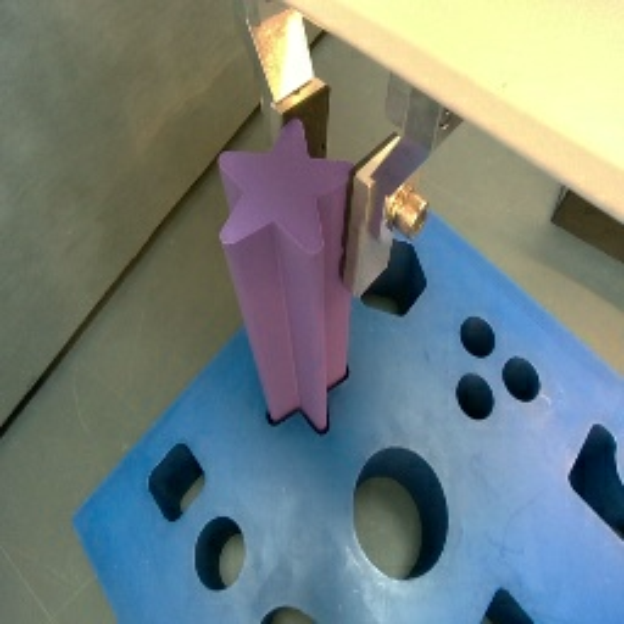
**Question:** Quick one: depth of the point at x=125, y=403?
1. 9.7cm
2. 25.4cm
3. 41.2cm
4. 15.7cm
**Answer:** 2

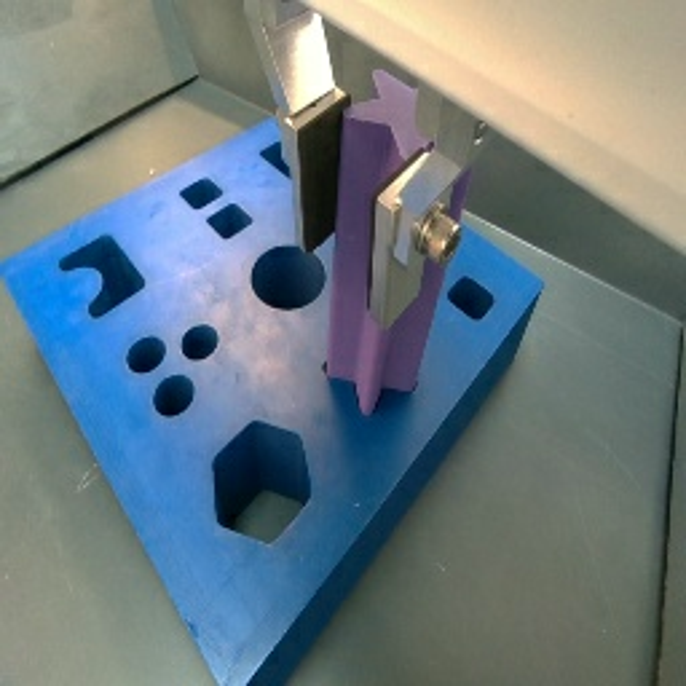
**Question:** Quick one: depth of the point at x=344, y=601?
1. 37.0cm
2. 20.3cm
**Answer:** 2

